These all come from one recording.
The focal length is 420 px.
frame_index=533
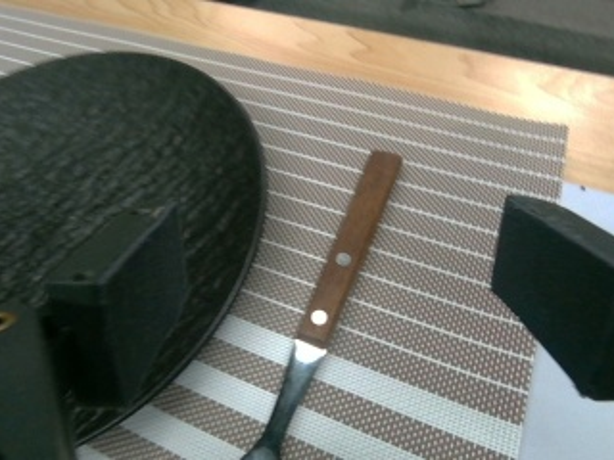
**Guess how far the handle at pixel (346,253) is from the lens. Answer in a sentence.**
By my estimate, the handle at pixel (346,253) is 17.9cm from the camera.

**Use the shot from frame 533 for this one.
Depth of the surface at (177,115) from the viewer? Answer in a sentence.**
Relative to the camera, the surface at (177,115) sits at a depth of 21.6cm.

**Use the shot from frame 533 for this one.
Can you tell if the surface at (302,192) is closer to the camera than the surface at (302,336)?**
nope

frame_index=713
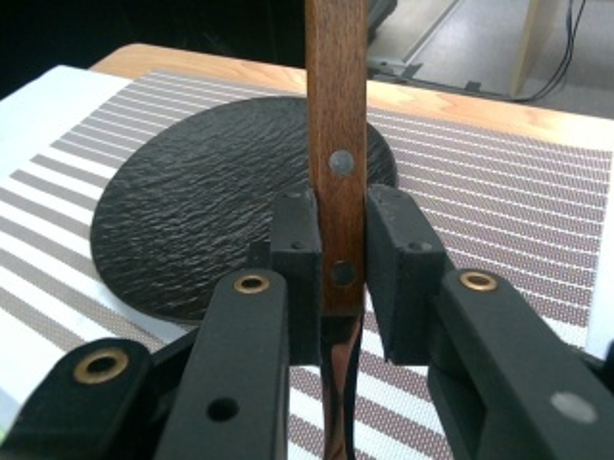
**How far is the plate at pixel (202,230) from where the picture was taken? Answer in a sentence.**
The scene depth at the plate at pixel (202,230) is 28.3cm.

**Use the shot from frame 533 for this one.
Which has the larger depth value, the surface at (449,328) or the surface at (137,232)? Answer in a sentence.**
Looking at the surface at (449,328) and the surface at (137,232), the one further back is the surface at (449,328).

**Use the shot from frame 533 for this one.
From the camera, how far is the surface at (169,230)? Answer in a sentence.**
From the lens, the surface at (169,230) is about 8.9cm away.

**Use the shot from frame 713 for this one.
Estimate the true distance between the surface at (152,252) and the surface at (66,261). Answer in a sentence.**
The straight-line distance between the surface at (152,252) and the surface at (66,261) is 7.4cm.

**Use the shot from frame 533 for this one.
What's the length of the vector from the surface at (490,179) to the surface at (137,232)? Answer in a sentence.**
Measured point to point, the surface at (490,179) and the surface at (137,232) are 17.2cm apart.

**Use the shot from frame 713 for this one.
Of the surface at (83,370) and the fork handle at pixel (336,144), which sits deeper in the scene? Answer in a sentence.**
Of the surface at (83,370) and the fork handle at pixel (336,144), the more remote from the camera is the fork handle at pixel (336,144).

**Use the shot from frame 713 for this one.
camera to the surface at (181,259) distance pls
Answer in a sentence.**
The camera is separated from the surface at (181,259) by 26.7cm.

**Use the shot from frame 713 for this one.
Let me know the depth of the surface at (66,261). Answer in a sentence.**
Looking through the camera, the surface at (66,261) is about 29.5cm away.

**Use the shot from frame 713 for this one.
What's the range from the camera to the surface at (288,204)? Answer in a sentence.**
Seen from the camera, the surface at (288,204) lies at a depth of 9.1cm.

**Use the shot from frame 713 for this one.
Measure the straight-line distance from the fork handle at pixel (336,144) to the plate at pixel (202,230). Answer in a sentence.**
Measured in 3D, the distance from the fork handle at pixel (336,144) to the plate at pixel (202,230) is 20.6cm.

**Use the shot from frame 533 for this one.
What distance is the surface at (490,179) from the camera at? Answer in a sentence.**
The surface at (490,179) is at a depth of 20.1cm.

